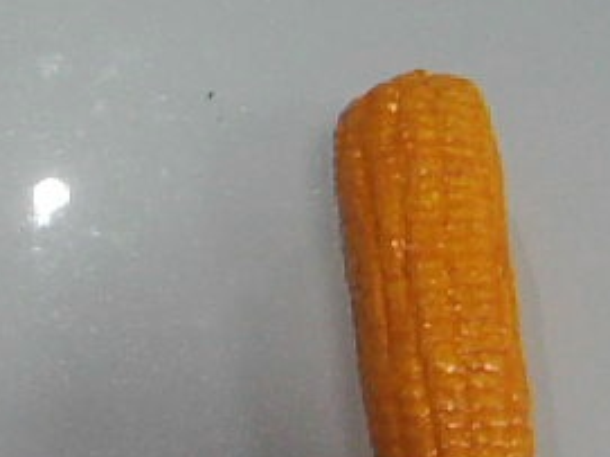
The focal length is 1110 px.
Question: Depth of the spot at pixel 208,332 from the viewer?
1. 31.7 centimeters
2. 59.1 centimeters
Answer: 1. 31.7 centimeters

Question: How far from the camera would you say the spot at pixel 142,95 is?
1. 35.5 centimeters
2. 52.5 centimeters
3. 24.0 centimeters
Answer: 1. 35.5 centimeters

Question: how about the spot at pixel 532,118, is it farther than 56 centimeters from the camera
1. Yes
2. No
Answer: 2. No

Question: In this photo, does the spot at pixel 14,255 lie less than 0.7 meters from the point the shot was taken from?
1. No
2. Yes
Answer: 2. Yes

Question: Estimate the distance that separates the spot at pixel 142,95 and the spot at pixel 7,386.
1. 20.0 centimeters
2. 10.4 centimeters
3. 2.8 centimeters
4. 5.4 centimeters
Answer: 2. 10.4 centimeters

